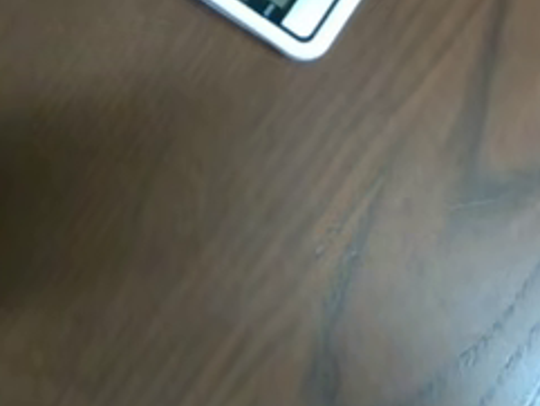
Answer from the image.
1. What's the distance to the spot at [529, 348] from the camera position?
11.7 inches
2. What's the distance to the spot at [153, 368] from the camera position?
11.7 inches
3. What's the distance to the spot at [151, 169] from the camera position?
12.0 inches
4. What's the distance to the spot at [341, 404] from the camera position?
11.7 inches
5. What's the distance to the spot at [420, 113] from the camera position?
12.0 inches
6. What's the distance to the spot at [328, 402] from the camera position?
11.7 inches
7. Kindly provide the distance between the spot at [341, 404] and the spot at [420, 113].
4.8 inches
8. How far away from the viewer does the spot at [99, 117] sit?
12.0 inches
